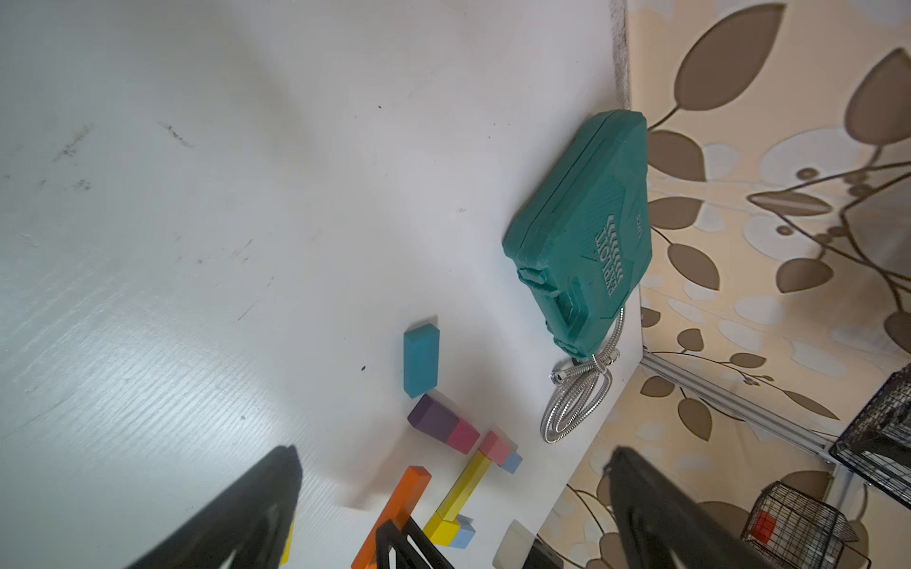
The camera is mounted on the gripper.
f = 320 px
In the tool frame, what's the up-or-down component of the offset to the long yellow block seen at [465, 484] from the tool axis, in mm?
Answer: down by 318mm
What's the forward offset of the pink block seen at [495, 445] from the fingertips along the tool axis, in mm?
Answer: 227mm
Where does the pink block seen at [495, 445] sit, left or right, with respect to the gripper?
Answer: right
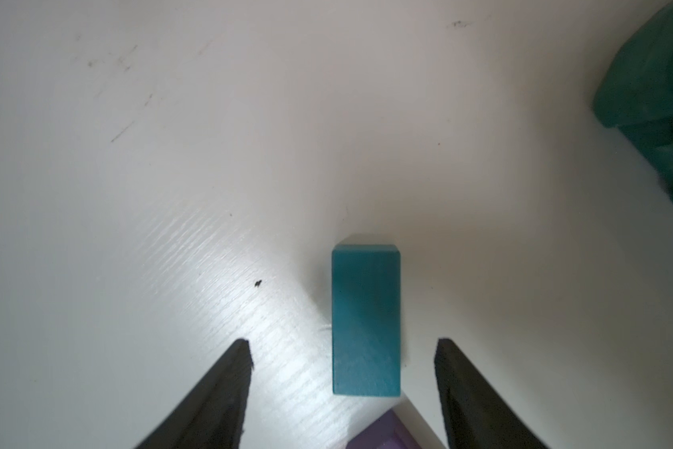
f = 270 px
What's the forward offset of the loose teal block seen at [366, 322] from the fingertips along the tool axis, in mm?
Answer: 16mm
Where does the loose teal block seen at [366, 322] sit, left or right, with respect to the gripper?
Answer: right
